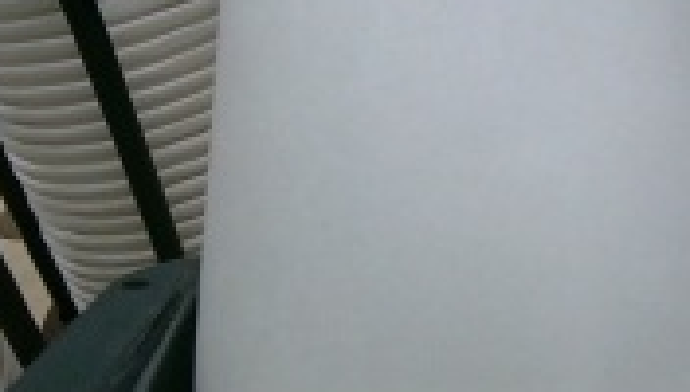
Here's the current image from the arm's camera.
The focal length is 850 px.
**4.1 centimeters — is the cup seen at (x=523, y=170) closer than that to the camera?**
No

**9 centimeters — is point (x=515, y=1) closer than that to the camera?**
Yes

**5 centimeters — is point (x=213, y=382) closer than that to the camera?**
No

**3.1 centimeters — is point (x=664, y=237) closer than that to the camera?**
No

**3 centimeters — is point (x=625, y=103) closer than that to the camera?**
No

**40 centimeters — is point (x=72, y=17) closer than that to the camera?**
Yes

